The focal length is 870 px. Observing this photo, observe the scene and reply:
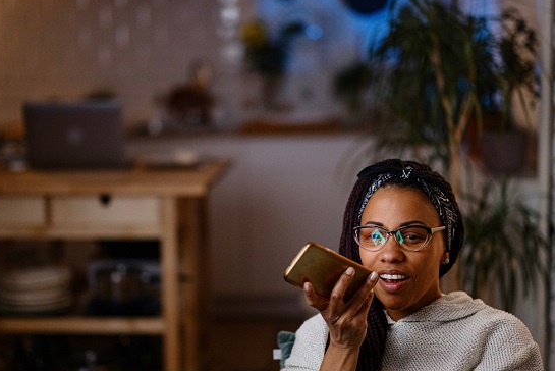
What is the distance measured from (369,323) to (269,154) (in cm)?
318

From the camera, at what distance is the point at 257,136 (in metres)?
4.76

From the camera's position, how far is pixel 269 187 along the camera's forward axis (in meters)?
4.75

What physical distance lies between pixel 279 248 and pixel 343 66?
1539 mm

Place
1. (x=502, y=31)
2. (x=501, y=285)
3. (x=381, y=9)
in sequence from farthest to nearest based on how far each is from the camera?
(x=381, y=9), (x=502, y=31), (x=501, y=285)

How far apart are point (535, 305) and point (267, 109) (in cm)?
312

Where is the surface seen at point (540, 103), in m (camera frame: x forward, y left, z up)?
(2.79, -0.83, 0.26)

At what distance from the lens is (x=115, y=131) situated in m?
3.38

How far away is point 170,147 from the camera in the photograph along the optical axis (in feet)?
15.9

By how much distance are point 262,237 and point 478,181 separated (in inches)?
56.7

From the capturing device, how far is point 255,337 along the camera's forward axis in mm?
4430

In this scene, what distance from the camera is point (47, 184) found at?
302 centimetres

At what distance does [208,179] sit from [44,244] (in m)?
2.00

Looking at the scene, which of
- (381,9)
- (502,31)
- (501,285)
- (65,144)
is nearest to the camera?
(501,285)

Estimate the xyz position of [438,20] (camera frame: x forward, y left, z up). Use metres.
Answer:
(2.79, -0.51, 0.52)

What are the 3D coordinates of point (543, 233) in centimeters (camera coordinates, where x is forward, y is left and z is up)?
(277, -84, -15)

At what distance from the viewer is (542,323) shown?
2.79 meters

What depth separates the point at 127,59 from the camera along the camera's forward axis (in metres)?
5.78

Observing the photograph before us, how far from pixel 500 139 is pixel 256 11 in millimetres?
2769

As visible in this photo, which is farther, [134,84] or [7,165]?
[134,84]

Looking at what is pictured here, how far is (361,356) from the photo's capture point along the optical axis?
1575mm

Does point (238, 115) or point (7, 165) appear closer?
point (7, 165)

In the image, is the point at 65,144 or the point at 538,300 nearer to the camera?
the point at 538,300
